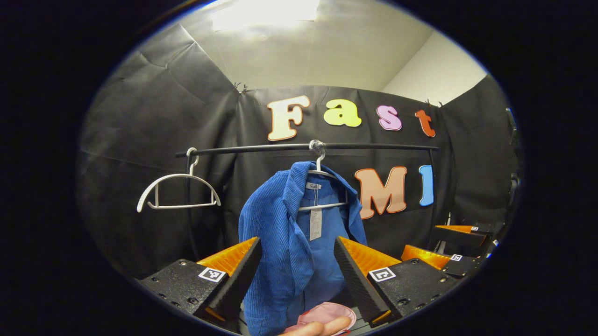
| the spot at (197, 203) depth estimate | 49.1 cm |
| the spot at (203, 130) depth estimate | 55.7 cm |
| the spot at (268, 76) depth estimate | 150.3 cm |
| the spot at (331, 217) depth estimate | 35.4 cm |
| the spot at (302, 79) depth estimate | 157.6 cm |
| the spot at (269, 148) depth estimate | 36.5 cm |
